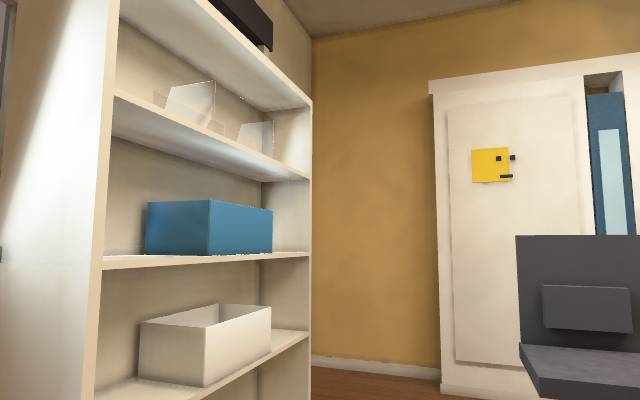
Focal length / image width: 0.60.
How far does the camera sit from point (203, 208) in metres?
1.26

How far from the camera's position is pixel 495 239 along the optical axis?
2.45 metres

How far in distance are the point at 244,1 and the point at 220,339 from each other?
1.84m

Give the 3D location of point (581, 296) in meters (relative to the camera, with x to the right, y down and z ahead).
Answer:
(0.999, 0.369, 1.491)

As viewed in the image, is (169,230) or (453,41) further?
(453,41)

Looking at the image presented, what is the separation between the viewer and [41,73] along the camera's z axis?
3.129 ft

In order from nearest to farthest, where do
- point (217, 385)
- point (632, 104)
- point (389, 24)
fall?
1. point (217, 385)
2. point (632, 104)
3. point (389, 24)

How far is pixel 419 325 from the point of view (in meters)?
2.82

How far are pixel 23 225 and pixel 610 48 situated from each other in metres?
3.30

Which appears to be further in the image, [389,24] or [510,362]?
[389,24]

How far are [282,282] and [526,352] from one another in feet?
3.75

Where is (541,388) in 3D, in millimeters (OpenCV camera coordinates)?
(670, 571, 1181)

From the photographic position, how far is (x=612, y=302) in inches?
57.31

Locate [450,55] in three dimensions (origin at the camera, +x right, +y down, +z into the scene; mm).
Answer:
(987, -1093, 2951)

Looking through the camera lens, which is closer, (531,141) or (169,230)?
(169,230)

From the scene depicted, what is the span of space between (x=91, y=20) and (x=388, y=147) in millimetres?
2378

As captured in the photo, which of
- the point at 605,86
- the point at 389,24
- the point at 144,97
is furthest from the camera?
the point at 389,24

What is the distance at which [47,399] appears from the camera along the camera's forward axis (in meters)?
0.83

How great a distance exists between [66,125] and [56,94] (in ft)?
0.30

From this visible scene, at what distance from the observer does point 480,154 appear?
2527mm

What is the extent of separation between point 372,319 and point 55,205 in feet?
8.02

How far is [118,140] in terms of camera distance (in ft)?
4.15

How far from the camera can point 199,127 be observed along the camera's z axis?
47.19 inches
